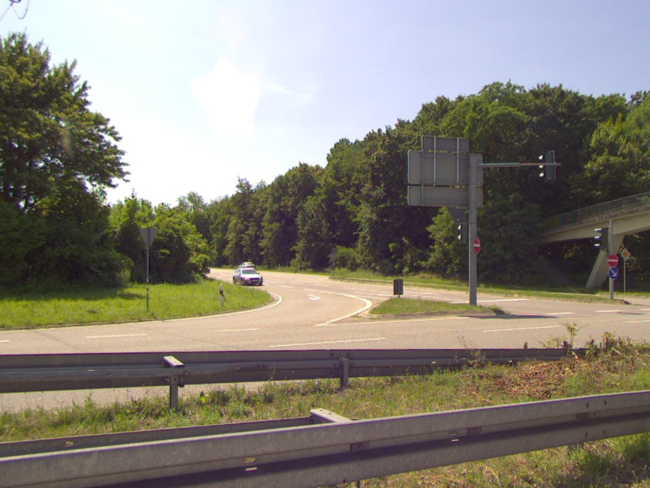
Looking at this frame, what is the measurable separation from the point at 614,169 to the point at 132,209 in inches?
1607

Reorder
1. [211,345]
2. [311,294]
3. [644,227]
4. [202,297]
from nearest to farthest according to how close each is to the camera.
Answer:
[211,345], [202,297], [311,294], [644,227]

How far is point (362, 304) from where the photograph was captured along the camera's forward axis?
891 inches

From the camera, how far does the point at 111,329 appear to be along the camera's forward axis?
12.9m

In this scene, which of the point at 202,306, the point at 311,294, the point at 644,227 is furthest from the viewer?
the point at 644,227

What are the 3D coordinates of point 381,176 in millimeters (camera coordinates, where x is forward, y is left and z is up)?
(67196, -6740, 7897)

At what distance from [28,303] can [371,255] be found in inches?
2280

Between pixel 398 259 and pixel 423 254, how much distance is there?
3.02m

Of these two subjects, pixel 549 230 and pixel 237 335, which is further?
pixel 549 230

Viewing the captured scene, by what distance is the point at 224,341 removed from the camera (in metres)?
10.6

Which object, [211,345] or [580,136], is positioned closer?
[211,345]

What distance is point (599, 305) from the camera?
22.6 m

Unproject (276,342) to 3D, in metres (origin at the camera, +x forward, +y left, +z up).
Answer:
(10.72, 0.97, -1.86)

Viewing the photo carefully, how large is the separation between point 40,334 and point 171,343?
353 centimetres

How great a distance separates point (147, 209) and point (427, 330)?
88.4ft

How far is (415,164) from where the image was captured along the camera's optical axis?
2106 cm

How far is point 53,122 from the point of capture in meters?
29.0

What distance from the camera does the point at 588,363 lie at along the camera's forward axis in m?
7.12

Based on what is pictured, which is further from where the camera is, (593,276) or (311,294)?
(593,276)

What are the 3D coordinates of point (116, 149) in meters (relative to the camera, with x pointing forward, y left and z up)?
(26.50, 10.28, 4.48)

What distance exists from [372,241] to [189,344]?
192 ft

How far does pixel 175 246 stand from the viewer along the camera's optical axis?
3496cm

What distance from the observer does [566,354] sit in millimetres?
7913
